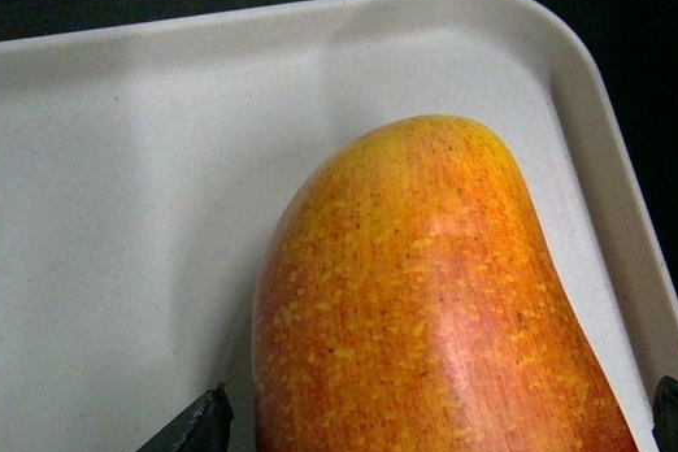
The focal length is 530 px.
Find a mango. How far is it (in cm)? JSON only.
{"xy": [446, 377], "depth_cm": 7.0}
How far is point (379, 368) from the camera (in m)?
0.071
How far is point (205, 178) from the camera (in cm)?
13.3
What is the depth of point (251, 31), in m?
0.135
